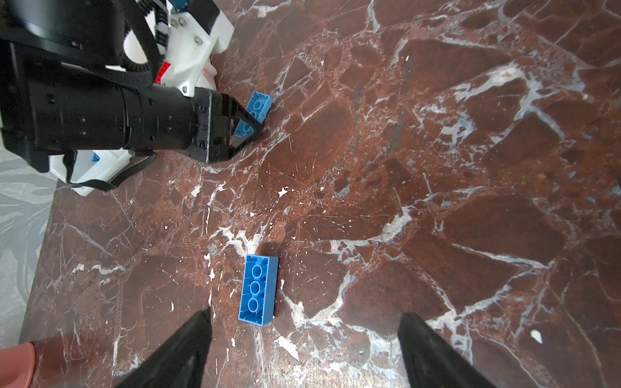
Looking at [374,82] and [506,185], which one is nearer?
[506,185]

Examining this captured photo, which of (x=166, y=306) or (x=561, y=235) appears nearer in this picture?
(x=561, y=235)

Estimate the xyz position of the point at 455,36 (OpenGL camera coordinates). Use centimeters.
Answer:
(14.5, 14.8, -22.8)

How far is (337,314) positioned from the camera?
0.215 metres

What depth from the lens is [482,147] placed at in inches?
7.82

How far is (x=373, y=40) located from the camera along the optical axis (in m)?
0.265

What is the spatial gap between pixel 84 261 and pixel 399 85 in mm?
631

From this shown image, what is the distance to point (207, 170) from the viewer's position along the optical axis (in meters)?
0.334

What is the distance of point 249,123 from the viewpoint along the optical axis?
10.74 inches

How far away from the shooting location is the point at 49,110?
0.136 m

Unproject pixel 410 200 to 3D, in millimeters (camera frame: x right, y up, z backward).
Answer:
(94, -6, -212)

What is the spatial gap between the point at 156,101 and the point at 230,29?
0.111 metres

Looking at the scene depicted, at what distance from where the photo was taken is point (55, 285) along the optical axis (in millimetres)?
455

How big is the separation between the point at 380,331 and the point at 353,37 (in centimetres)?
30.7

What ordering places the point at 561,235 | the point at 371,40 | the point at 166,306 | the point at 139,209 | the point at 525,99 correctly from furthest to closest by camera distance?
the point at 139,209 → the point at 166,306 → the point at 371,40 → the point at 525,99 → the point at 561,235

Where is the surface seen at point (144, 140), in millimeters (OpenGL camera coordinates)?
(-145, 44, -187)

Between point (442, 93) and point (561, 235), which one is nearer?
point (561, 235)

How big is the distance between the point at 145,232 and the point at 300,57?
14.32 inches

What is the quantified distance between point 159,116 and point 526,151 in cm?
30.9

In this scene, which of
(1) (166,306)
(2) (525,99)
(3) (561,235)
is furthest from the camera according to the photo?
(1) (166,306)

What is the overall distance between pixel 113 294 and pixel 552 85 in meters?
0.619

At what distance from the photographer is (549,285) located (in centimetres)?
16.4

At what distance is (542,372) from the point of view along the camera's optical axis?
15.7 centimetres
